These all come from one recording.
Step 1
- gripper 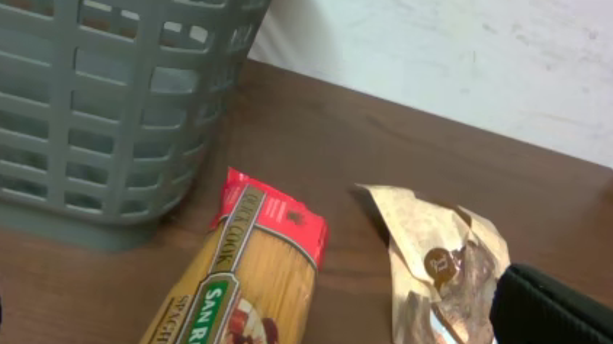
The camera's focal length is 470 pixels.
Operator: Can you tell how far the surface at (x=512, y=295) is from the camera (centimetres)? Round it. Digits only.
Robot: 9
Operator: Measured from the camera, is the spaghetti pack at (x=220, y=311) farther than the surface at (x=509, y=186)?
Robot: No.
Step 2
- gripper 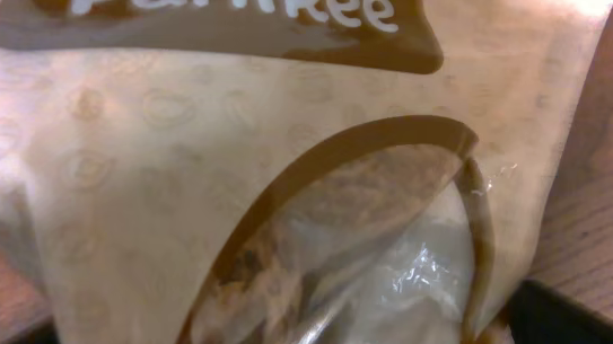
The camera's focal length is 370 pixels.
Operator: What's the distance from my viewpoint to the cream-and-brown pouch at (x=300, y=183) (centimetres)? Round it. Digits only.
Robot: 9
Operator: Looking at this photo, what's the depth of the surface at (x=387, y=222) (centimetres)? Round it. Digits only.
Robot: 9
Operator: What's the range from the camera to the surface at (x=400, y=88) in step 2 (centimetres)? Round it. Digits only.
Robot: 9
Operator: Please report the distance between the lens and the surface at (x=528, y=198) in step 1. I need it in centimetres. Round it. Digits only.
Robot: 56
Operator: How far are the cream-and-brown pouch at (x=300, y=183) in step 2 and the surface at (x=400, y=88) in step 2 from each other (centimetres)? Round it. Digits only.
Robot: 3
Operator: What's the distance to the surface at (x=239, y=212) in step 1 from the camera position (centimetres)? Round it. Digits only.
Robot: 32
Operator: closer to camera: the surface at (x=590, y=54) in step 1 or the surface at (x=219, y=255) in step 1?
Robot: surface at (x=219, y=255) in step 1
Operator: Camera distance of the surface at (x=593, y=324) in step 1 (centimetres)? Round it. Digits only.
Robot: 8
